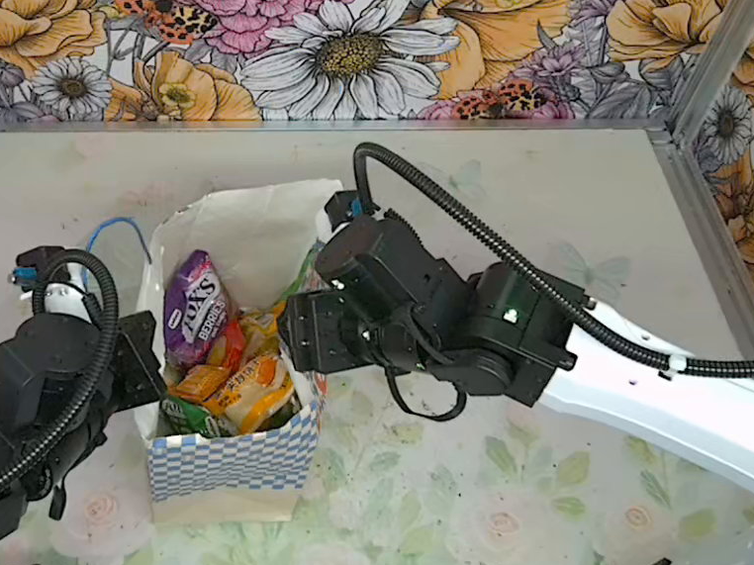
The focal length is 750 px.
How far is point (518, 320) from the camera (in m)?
0.474
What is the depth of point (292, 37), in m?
1.135
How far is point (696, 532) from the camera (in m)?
0.841
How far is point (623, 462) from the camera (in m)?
0.899
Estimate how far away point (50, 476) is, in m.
0.501
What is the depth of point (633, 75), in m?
1.212
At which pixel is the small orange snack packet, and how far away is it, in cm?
(200, 385), 80.5 cm
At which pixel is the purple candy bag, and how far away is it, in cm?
(197, 312), 88.1 cm
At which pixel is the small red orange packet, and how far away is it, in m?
(235, 344), 0.832 m
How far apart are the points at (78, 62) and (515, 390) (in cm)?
89.2
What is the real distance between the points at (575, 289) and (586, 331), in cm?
4.5
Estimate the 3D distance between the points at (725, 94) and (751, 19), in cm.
13.0
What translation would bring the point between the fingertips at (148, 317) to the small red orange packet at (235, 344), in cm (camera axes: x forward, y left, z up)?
14.5, -6.7, -5.4
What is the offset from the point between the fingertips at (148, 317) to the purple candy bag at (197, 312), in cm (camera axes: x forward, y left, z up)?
19.4, -1.9, -2.6
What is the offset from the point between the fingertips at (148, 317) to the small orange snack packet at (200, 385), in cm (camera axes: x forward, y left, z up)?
11.7, -3.2, -9.2
